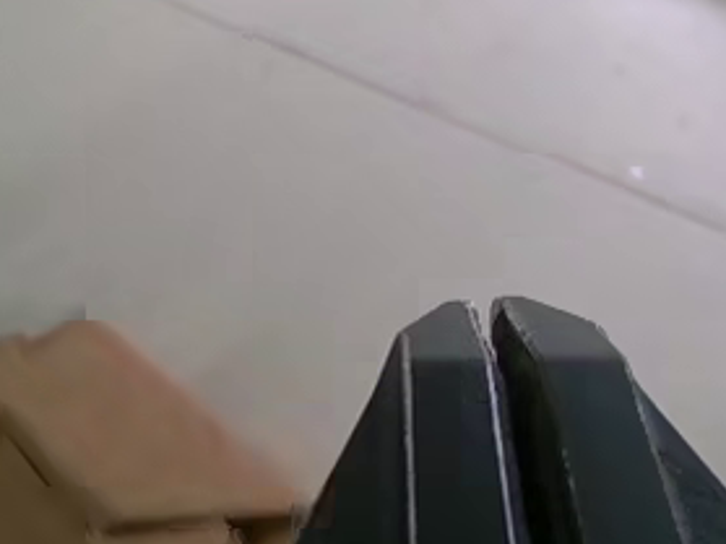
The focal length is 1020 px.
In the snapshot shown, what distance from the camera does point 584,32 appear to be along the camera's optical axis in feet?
1.345

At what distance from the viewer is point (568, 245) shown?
0.313 metres

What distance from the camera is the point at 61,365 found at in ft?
0.740

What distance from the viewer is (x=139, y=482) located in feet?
0.614

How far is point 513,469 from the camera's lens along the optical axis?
0.070m

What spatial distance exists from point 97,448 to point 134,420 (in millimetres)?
17

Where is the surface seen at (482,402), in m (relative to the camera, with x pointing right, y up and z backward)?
(0.009, -0.010, -0.075)

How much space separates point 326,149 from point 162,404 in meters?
0.189

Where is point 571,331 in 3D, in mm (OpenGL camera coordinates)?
(17, -5, -82)

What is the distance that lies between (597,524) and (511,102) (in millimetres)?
333

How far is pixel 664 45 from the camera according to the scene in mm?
386

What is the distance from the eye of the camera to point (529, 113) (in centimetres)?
37.6

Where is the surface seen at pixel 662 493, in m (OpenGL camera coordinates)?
(0.020, -0.014, -0.065)

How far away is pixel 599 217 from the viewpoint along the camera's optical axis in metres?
0.320

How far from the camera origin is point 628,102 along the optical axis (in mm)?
364

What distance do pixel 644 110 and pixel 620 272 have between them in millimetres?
86

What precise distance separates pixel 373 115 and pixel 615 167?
10.7 centimetres

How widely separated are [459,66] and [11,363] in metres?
0.247
